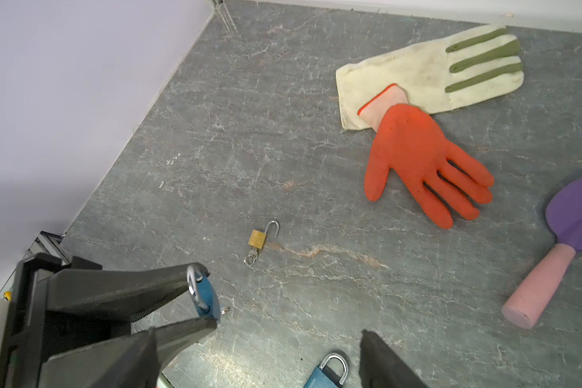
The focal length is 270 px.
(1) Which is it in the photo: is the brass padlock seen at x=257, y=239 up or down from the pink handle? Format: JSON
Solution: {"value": "up"}
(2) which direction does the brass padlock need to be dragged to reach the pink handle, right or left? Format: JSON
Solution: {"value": "right"}
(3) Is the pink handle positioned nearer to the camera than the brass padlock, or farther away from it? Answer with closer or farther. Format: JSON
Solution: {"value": "closer"}
